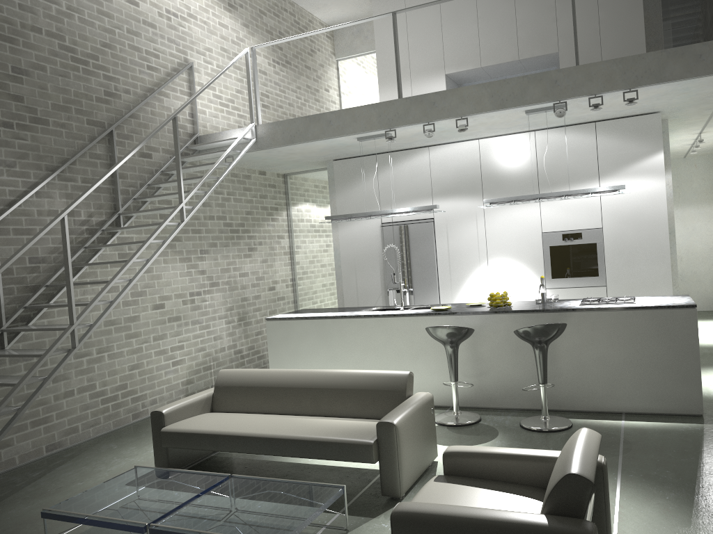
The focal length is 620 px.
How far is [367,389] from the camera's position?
479 cm

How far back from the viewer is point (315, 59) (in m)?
11.1

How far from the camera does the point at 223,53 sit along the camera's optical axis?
8594 millimetres

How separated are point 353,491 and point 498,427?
70.3 inches

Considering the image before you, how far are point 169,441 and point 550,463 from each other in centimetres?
292

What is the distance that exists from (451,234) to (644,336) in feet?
10.2

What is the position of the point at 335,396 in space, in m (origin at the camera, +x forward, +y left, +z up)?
(4.87, 0.16, -1.03)

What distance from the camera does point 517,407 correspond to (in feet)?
19.7

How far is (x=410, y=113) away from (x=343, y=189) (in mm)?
2248

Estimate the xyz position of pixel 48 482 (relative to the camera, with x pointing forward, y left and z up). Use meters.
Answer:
(4.96, 2.47, -1.74)

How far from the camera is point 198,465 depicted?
5.10m

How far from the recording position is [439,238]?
8.21m

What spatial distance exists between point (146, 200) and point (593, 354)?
16.3 ft

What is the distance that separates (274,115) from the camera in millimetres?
9728

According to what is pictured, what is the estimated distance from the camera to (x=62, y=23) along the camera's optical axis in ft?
20.2

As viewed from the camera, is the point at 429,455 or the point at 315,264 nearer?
the point at 429,455

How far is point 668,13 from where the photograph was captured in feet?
31.5

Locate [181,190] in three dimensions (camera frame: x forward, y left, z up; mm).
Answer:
(6242, 1770, 778)

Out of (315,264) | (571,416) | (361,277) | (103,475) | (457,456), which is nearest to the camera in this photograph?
(457,456)

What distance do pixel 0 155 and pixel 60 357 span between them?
1.93m

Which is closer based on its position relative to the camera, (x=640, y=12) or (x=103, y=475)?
(x=103, y=475)

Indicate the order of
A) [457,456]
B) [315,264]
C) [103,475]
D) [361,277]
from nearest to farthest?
[457,456], [103,475], [361,277], [315,264]
